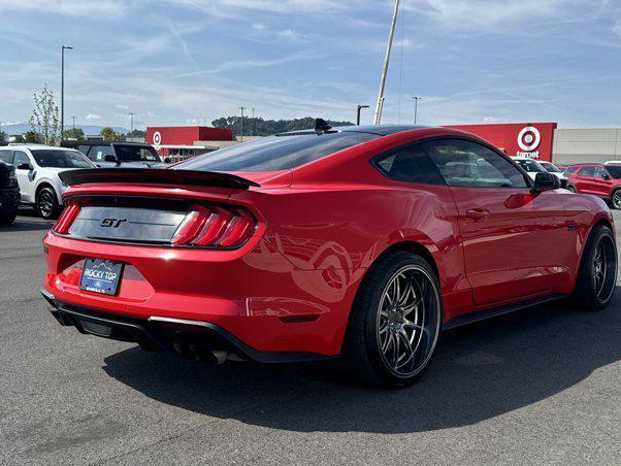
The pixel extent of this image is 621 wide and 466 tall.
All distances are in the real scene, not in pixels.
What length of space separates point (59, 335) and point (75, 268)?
138 centimetres

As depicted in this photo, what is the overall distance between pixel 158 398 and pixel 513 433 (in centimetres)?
181

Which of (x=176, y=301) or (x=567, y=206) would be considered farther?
(x=567, y=206)

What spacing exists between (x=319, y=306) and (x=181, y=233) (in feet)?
2.51

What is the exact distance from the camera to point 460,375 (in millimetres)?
3944

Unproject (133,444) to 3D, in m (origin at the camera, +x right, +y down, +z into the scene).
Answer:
(-0.78, 0.94, 2.90)

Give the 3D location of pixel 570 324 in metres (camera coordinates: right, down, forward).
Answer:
(2.13, 0.75, 5.36)

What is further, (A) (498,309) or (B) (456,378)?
(A) (498,309)

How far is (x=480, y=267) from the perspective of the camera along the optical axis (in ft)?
14.3

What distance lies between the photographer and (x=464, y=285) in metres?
4.21

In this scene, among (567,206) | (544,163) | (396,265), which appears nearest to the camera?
(396,265)

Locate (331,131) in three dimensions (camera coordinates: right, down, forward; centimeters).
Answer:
(15, -70, 451)

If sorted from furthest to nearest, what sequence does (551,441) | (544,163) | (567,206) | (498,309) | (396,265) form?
(544,163), (567,206), (498,309), (396,265), (551,441)

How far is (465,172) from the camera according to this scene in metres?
4.48

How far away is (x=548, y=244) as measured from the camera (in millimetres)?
5099

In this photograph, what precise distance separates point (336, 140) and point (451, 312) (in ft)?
4.30

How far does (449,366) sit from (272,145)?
1819 mm

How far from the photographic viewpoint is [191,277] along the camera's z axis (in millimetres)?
3055

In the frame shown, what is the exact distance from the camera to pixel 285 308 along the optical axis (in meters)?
3.14

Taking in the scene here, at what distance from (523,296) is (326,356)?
7.05 feet

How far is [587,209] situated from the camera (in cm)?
571

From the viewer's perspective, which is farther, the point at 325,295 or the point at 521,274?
the point at 521,274

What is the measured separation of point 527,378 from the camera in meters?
3.92
